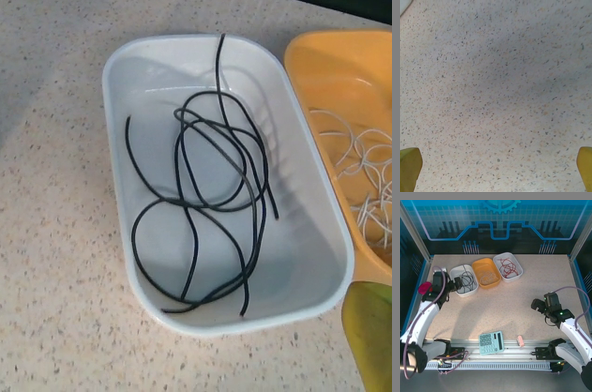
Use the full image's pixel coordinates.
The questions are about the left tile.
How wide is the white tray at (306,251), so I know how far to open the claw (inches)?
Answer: roughly 6.4 in
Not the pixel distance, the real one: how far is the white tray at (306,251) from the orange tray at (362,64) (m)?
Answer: roughly 0.230 m
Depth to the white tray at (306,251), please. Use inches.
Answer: roughly 11.8 in
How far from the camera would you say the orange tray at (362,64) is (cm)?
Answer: roughly 39.6 cm
